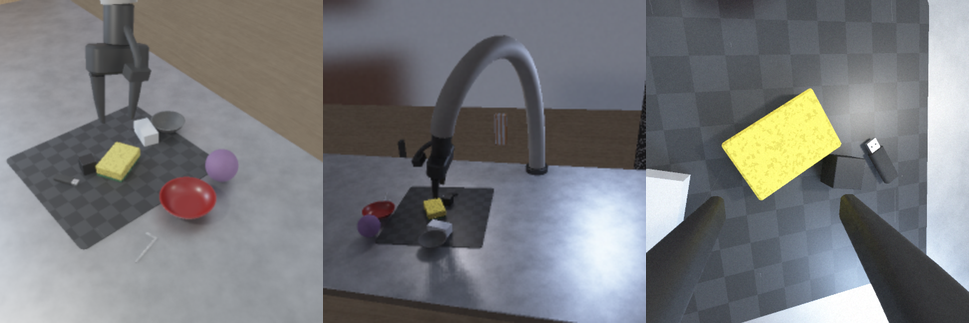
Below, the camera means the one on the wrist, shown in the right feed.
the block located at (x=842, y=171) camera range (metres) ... 0.195
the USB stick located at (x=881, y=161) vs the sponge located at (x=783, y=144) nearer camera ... sponge
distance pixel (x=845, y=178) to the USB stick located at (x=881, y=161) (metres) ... 0.059
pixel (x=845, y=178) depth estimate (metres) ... 0.196
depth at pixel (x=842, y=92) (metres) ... 0.217
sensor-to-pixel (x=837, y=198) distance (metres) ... 0.230
